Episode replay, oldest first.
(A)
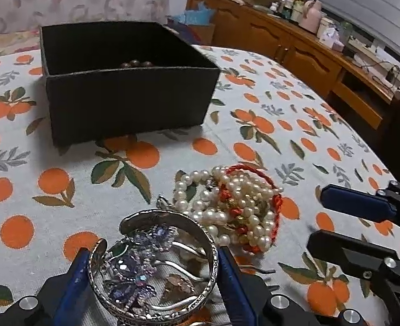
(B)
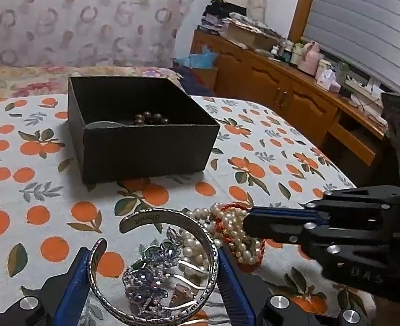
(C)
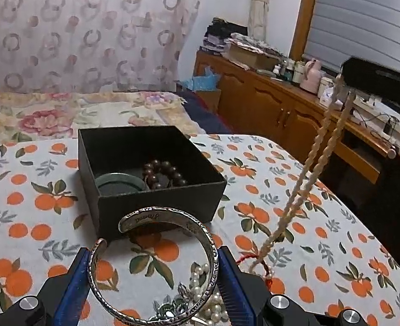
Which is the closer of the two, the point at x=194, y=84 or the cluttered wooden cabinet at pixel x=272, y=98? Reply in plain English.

Looking at the point at x=194, y=84 and the cluttered wooden cabinet at pixel x=272, y=98, what sits nearer the lens is the cluttered wooden cabinet at pixel x=272, y=98.

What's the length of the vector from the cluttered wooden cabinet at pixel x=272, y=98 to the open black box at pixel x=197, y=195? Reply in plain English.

Taking depth into account, the cluttered wooden cabinet at pixel x=272, y=98 and the open black box at pixel x=197, y=195 are 62.0 inches apart.

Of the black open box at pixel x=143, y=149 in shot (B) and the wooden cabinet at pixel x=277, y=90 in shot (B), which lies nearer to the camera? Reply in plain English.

In the comparison between the black open box at pixel x=143, y=149 in shot (B) and the wooden cabinet at pixel x=277, y=90 in shot (B), the closer to the camera is the black open box.

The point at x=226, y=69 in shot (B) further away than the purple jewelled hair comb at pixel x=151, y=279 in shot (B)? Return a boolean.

True

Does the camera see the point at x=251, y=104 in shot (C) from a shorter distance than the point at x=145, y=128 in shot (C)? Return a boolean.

False

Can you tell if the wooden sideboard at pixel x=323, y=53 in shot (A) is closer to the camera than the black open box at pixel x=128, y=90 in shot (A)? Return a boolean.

False

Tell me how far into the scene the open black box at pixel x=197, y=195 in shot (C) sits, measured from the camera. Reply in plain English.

The open black box at pixel x=197, y=195 in shot (C) is at a depth of 9.7 inches.

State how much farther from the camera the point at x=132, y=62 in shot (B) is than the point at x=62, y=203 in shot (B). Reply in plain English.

Along the optical axis, the point at x=132, y=62 in shot (B) is offset behind the point at x=62, y=203 in shot (B) by 75.2 inches.

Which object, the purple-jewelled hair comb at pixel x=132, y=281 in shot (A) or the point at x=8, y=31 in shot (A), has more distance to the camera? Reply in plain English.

Of the purple-jewelled hair comb at pixel x=132, y=281 in shot (A) and the point at x=8, y=31 in shot (A), the one sitting further away is the point at x=8, y=31 in shot (A).

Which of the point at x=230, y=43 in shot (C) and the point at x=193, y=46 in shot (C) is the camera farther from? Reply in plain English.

Given the point at x=230, y=43 in shot (C) and the point at x=193, y=46 in shot (C), the farther one from the lens is the point at x=193, y=46 in shot (C).

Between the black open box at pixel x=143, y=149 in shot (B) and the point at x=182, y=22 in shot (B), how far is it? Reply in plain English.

The straight-line distance between the point at x=182, y=22 in shot (B) and the black open box at pixel x=143, y=149 in shot (B) is 89.0 inches.

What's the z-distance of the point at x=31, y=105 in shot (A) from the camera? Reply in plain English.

The point at x=31, y=105 in shot (A) is at a depth of 7.5 inches.

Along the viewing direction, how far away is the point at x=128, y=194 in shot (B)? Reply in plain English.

Seen from the camera, the point at x=128, y=194 in shot (B) lies at a depth of 8.6 inches.

